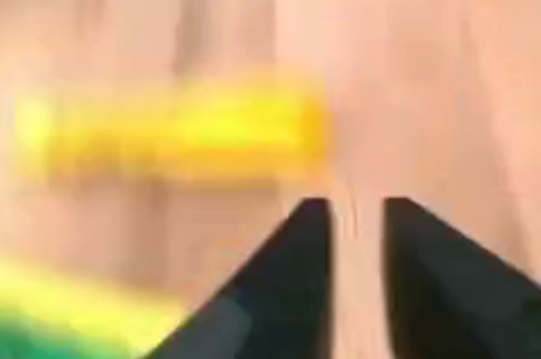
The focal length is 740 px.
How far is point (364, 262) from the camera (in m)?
0.287
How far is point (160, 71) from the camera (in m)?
0.368
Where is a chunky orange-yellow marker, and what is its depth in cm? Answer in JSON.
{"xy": [221, 132], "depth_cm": 32.6}
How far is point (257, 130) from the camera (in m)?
0.321
